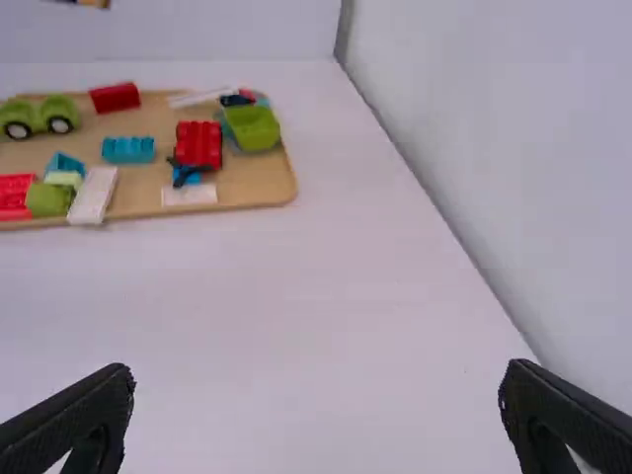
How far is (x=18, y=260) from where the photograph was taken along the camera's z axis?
39.6 cm

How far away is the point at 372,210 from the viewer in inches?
20.29

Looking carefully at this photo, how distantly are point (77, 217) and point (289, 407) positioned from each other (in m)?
0.30

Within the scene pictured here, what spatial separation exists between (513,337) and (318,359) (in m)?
0.22

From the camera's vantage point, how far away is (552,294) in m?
0.40

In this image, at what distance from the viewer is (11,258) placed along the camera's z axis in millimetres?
397

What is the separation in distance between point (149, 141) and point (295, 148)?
0.20 meters

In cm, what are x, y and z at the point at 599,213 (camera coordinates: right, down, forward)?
(25.5, -2.5, 34.6)

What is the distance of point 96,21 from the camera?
63.3 centimetres

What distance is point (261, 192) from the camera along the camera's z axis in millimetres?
505

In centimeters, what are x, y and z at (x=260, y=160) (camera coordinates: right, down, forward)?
(-8.0, -11.4, 54.4)

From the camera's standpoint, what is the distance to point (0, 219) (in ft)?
1.32

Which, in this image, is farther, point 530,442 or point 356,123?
point 356,123

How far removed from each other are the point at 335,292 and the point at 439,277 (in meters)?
0.13

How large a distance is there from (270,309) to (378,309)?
11.6cm

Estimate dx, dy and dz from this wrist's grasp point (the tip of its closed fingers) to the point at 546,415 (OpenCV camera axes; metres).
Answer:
(0.045, 0.000, -0.018)

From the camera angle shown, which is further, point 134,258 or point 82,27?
point 82,27

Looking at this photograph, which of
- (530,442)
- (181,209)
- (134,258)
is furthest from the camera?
(181,209)

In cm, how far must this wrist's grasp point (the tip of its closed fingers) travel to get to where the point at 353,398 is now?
27.9

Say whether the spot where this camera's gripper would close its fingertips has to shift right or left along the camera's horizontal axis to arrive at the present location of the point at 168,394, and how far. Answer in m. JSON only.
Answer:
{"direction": "left", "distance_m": 0.129}

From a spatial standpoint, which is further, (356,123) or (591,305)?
(356,123)

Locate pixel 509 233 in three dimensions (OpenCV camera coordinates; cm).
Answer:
(22.4, -0.9, 45.0)

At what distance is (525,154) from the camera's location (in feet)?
1.36

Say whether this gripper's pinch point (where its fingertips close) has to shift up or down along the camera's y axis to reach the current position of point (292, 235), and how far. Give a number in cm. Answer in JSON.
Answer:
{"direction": "up", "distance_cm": 4.2}

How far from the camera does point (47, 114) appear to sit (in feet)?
1.67

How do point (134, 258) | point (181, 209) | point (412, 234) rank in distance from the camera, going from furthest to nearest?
point (412, 234) → point (181, 209) → point (134, 258)

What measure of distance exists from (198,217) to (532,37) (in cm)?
40.8
